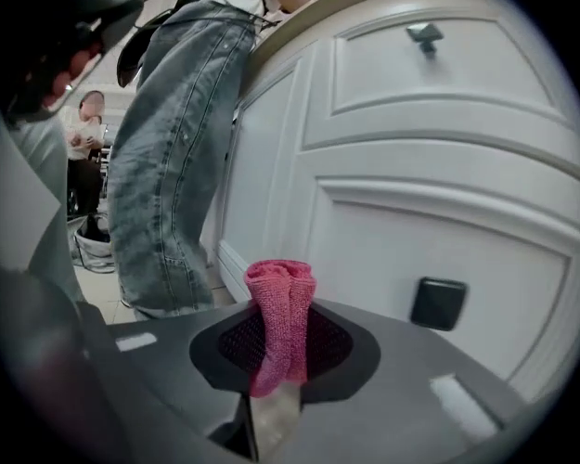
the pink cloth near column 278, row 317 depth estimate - 7.9 cm
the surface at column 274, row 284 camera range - 8.2 cm
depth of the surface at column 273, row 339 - 8.2 cm
